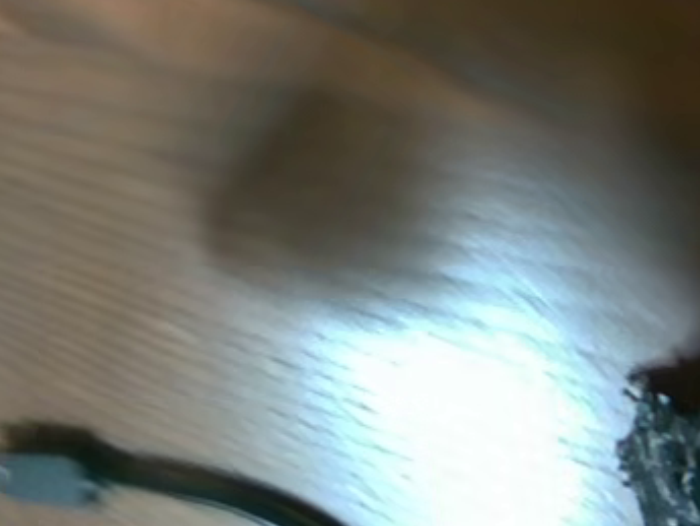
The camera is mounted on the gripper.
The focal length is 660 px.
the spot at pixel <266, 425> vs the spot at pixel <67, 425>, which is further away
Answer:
The spot at pixel <67, 425>
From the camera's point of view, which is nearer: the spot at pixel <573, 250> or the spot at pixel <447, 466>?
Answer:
The spot at pixel <573, 250>
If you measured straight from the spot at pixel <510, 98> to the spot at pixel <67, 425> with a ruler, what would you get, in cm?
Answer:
12.8 centimetres
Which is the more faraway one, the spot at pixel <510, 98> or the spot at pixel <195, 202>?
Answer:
The spot at pixel <195, 202>
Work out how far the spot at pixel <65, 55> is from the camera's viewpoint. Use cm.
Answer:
11.9 centimetres
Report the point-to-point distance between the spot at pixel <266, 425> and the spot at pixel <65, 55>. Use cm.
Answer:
8.1 centimetres
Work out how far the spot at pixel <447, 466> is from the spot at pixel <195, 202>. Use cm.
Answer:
6.4 centimetres
